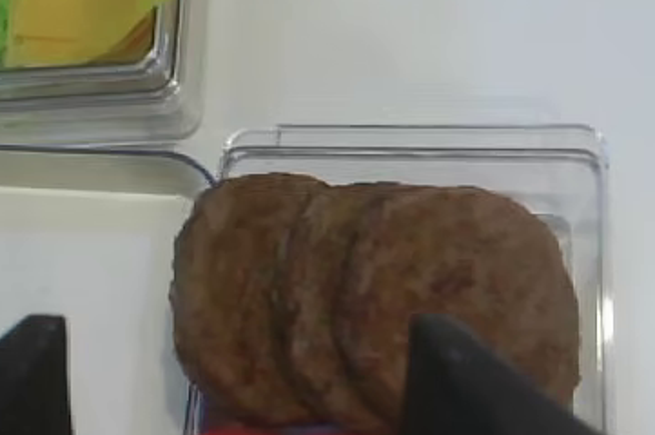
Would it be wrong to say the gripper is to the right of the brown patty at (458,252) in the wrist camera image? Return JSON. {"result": "yes"}
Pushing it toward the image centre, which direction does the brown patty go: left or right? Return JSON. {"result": "left"}
